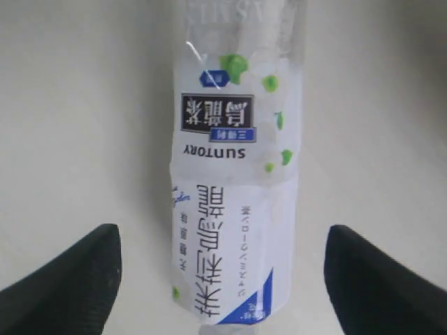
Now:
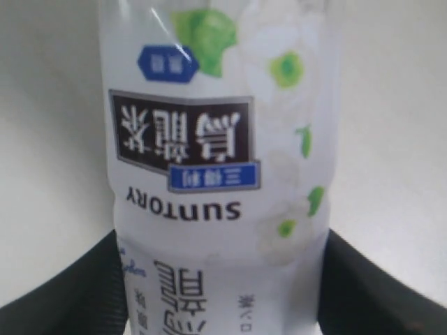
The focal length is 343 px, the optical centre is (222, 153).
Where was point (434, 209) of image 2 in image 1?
[362, 208]
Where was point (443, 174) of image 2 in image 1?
[364, 184]
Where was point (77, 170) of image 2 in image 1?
[127, 180]
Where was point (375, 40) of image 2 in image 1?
[317, 101]
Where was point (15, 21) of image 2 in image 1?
[101, 83]
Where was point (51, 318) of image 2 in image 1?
on the gripper
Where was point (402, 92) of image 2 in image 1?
[335, 132]
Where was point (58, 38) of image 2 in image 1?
[127, 94]
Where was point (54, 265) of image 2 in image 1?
hidden
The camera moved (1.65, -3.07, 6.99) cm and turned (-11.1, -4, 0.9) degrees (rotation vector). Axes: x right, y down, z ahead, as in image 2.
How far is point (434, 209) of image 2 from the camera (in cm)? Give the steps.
In image 1: (362, 208)
Lens distortion: small
With the camera's turn undone = (362, 208) rotated by (11.1, 4, -0.9) degrees = (389, 139)
Disparity in y = 139 − 209 = -70 px
Pixels from centre = 139 − 153 = -14 px
Depth = (focal length × move down − pixels from centre × move ahead) / disparity = (343 × (-3.07) − (-14) × 6.99) / (-70) = (-1053.01 − (-97.86)) / (-70) = -955.15 / (-70) = 13.6 cm
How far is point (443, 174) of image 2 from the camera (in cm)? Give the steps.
In image 1: (364, 184)
Lens distortion: small
With the camera's turn undone = (364, 184) rotated by (11.1, 4, -0.9) degrees = (393, 115)
Disparity in y = 115 − 174 = -59 px
Pixels from centre = 115 − 153 = -38 px
Depth = (focal length × move down − pixels from centre × move ahead) / disparity = (343 × (-3.07) − (-38) × 6.99) / (-59) = (-1053.01 − (-265.62)) / (-59) = -787.39 / (-59) = 13.3 cm
